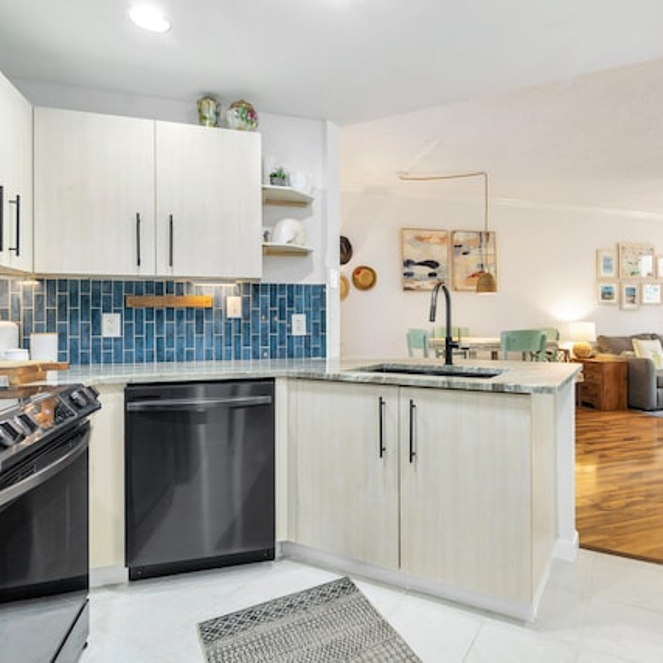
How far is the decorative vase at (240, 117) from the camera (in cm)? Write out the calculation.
Edges: (225, 117), (258, 117)
Actual span ~ 17.2 cm
Span in the image = 258 - 225 = 33 px
Focal length ~ 520 px
Depth = focal length * actual span / span in the image = 520 * 17.2 / 33 = 271.0 cm
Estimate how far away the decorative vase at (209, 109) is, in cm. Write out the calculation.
Edges: (208, 95), (208, 127)
Actual span ~ 16.0 cm
Span in the image = 127 - 95 = 32 px
Depth = focal length * actual span / span in the image = 520 * 16.0 / 32 = 260.0 cm
